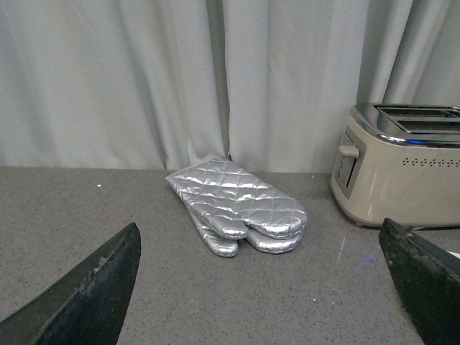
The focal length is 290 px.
How far ahead along the tool axis is the toaster from the TCP? Measure in centimetres. No need to be exact.

approximately 31 centimetres

is the toaster on the gripper's right side
Answer yes or no.

yes

